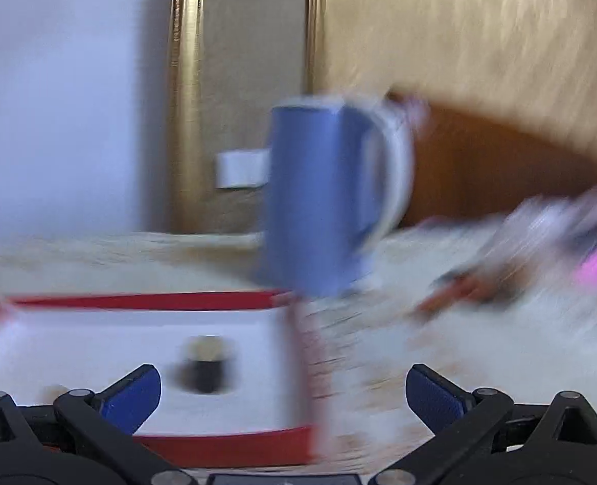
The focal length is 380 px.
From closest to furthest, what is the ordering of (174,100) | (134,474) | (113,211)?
(134,474)
(174,100)
(113,211)

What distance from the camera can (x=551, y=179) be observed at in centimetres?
135.3

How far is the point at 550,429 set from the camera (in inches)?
2.46

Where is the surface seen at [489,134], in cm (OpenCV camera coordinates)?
(67.7, -39.4, 120.0)

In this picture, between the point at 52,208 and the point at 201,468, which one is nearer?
the point at 201,468

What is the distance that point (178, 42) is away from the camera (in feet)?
2.629

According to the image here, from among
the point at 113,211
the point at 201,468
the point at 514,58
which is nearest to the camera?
the point at 201,468

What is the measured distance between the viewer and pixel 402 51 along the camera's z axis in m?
1.081

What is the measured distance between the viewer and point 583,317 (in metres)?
0.405

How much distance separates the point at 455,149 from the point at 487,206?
237mm

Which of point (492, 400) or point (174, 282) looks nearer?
point (492, 400)

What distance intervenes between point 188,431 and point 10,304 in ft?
0.878

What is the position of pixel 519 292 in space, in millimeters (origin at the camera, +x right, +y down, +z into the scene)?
(282, 58, 426)

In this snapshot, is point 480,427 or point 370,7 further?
point 370,7

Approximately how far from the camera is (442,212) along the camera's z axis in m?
1.109

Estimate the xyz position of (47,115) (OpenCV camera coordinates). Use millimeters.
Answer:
(-654, -352, 812)

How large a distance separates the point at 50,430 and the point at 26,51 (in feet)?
3.610

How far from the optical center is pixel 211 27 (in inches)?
32.90

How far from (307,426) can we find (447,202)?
105.4 cm

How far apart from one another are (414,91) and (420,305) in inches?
37.04

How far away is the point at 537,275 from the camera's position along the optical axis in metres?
0.416

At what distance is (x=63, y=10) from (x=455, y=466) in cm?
116.7

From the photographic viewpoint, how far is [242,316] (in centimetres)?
36.8
